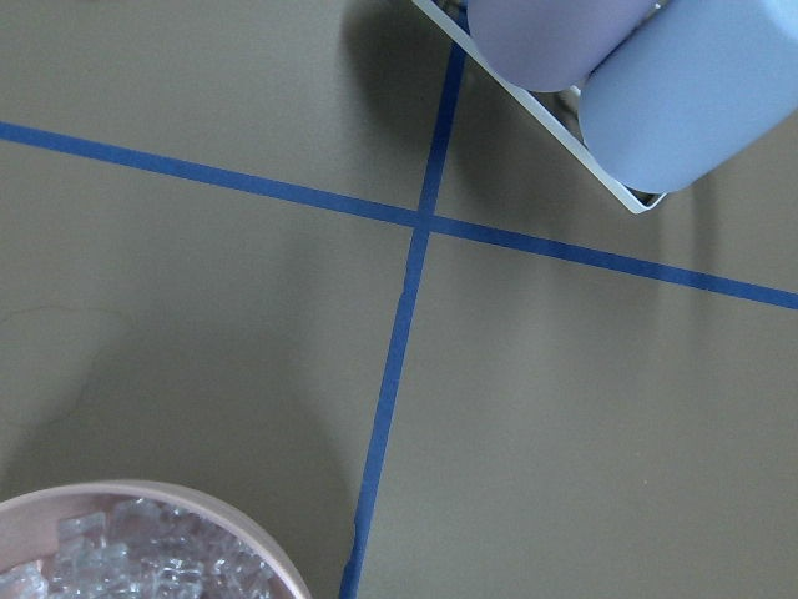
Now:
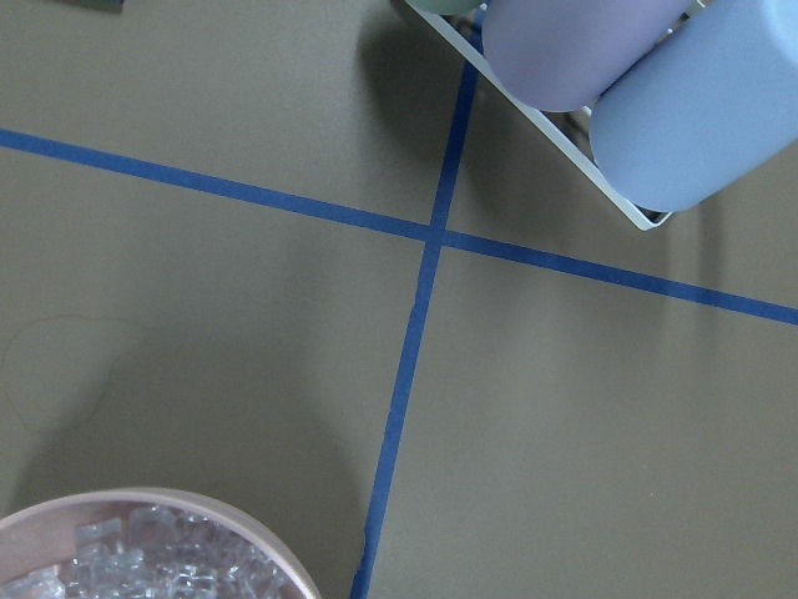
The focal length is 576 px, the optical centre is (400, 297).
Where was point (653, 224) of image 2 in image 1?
[646, 207]
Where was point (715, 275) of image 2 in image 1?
[708, 258]
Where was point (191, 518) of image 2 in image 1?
[176, 511]
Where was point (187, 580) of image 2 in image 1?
[172, 574]
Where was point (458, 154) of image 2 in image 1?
[446, 137]
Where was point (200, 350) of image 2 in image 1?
[184, 340]
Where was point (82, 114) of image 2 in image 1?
[60, 100]
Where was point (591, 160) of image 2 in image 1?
[581, 141]
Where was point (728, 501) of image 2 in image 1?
[723, 487]
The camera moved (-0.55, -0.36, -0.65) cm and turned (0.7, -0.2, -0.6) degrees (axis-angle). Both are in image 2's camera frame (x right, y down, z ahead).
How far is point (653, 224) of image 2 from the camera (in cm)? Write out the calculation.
Match in image 1: (646, 207)
Lens distortion: small
With the camera's turn undone = (646, 207) rotated by (-0.7, 0.2, 0.6) degrees = (649, 217)
Disparity in y = 217 − 224 = -7 px, too small to triangulate
Depth ≈ 35.9 cm
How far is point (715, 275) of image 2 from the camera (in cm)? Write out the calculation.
Match in image 1: (708, 258)
Lens distortion: small
With the camera's turn undone = (708, 258) rotated by (-0.7, 0.2, 0.6) degrees = (711, 268)
Disparity in y = 268 − 275 = -7 px, too small to triangulate
Depth ≈ 36.8 cm
